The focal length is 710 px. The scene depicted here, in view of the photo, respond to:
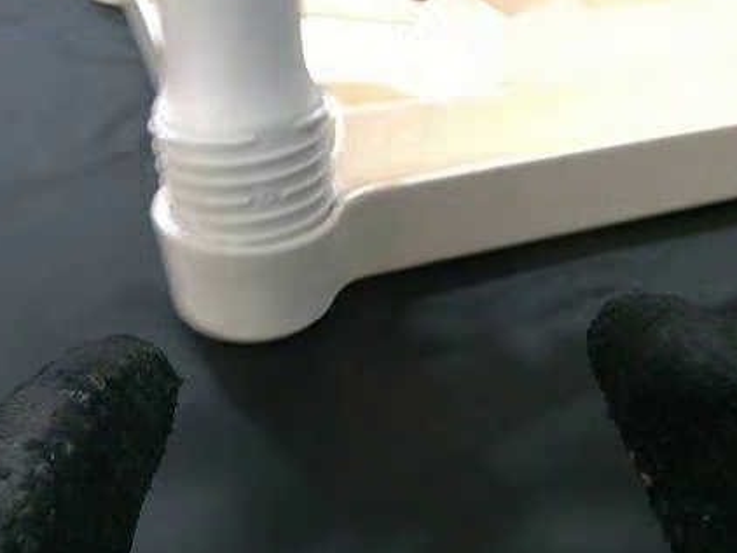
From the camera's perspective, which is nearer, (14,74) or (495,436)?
(495,436)

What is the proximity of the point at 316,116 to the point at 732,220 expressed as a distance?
0.571 feet

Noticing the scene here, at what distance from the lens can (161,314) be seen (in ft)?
0.692

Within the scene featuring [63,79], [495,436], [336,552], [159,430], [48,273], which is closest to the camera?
[159,430]

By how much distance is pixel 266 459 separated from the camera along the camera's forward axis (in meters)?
0.176

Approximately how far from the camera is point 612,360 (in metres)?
0.097

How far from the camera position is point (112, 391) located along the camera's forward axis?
81mm

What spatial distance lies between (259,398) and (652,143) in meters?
0.161

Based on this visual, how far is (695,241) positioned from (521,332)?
0.286 feet

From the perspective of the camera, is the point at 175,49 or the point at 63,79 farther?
the point at 63,79

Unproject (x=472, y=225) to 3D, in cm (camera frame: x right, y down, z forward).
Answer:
(3.5, -1.7, 23.8)

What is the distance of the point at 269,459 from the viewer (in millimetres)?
176

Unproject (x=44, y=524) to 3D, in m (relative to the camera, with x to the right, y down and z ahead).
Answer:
(-0.029, 0.022, 0.062)

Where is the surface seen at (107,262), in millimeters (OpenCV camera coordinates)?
(-85, -4, 229)

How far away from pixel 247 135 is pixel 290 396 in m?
0.070

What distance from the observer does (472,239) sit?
0.793 feet

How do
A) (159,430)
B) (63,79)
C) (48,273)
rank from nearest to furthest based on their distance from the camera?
(159,430), (48,273), (63,79)

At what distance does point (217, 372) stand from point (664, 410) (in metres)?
0.135

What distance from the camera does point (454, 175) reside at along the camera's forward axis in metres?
0.223

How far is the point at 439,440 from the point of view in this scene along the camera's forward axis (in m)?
0.184

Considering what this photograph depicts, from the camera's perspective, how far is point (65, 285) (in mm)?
220

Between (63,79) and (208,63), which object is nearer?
(208,63)

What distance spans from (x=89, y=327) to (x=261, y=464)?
0.071 metres
